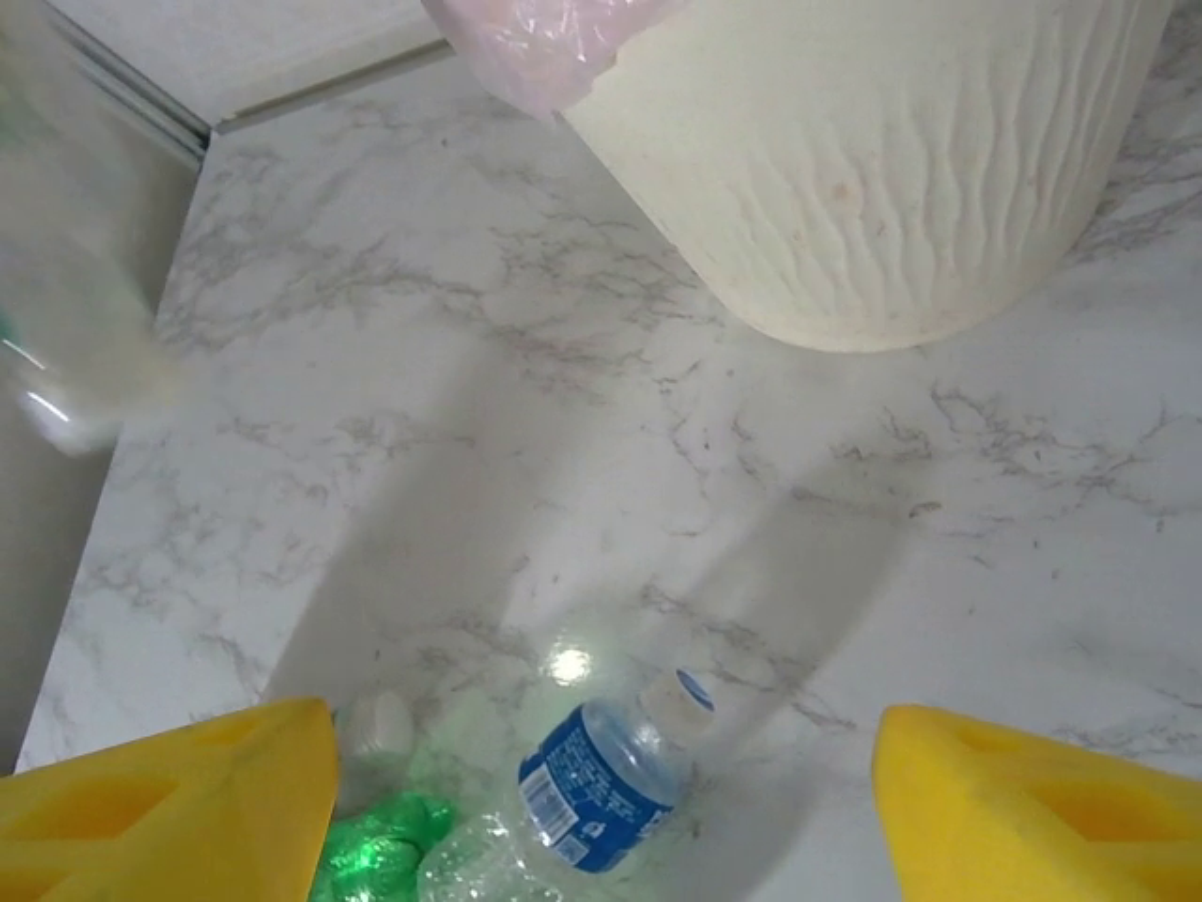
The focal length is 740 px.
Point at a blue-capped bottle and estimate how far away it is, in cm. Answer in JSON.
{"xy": [607, 775], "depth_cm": 31.8}
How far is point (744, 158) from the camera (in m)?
0.24
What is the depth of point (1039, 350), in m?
0.35
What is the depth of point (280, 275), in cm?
64.1
